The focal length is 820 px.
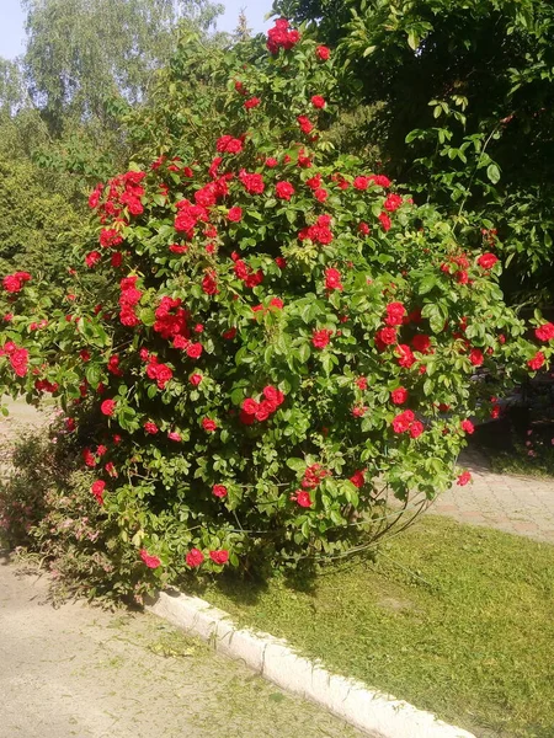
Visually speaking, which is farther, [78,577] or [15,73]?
[15,73]

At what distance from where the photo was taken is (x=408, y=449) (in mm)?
4051

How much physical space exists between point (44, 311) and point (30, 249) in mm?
12911

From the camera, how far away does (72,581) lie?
502cm

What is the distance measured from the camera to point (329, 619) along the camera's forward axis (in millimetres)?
4520

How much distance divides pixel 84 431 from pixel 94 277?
995mm

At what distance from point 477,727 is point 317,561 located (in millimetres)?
1844

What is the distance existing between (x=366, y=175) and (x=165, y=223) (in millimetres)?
1220

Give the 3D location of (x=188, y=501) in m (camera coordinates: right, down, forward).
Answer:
(-0.51, 0.76, 4.69)

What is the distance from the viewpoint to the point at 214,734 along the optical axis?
134 inches

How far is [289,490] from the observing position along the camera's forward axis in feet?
13.8

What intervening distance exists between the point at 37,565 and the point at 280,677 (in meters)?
2.31

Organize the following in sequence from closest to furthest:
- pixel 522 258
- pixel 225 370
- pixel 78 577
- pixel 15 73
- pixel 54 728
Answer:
pixel 54 728
pixel 225 370
pixel 78 577
pixel 522 258
pixel 15 73

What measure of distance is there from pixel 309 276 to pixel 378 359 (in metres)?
0.54

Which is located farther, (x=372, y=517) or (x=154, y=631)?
(x=372, y=517)

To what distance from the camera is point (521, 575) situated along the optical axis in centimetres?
514

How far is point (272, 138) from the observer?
4469 mm

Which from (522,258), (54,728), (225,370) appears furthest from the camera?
(522,258)

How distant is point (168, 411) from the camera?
4531 millimetres

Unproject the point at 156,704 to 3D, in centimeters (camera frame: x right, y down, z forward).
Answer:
(-54, 151, 367)

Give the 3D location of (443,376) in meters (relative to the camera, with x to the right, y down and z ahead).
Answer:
(0.81, 0.04, 3.97)

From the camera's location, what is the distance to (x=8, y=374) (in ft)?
14.0
